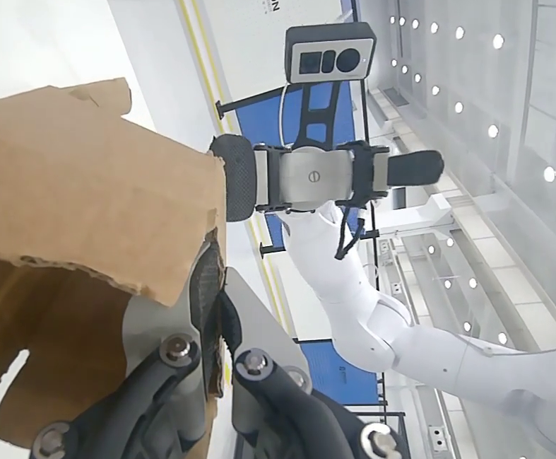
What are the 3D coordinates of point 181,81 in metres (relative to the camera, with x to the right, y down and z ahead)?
(-0.659, -1.009, 2.348)

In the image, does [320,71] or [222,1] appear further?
[222,1]

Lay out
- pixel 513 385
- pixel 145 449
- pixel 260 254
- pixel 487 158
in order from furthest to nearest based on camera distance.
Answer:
1. pixel 487 158
2. pixel 260 254
3. pixel 513 385
4. pixel 145 449

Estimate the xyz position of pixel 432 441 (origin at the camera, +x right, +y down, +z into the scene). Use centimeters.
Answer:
(226.6, 306.7, 488.3)

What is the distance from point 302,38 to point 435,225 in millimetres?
7193

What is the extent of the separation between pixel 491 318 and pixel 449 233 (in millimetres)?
1742

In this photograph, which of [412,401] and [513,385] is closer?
[513,385]

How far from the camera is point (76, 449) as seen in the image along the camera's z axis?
5.7 cm

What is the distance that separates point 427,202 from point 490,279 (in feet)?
5.873

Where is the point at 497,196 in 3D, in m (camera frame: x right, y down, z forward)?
(3.668, -0.540, 6.335)

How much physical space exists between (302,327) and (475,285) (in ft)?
12.049

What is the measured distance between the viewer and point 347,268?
17.99 inches

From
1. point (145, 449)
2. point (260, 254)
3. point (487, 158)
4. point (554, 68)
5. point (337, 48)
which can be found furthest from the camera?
point (487, 158)

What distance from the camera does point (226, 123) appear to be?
3.148m

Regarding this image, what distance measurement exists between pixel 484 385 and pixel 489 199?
6856mm

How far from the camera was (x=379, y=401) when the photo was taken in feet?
12.548

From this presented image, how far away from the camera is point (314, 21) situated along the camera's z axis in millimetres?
2667

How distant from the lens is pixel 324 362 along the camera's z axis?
3.844 m

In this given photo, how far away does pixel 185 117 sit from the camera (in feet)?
7.606

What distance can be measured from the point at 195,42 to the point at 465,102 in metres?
5.684

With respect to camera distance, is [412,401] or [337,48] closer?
[337,48]

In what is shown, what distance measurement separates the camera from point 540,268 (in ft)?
18.388

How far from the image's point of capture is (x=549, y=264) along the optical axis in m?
5.445
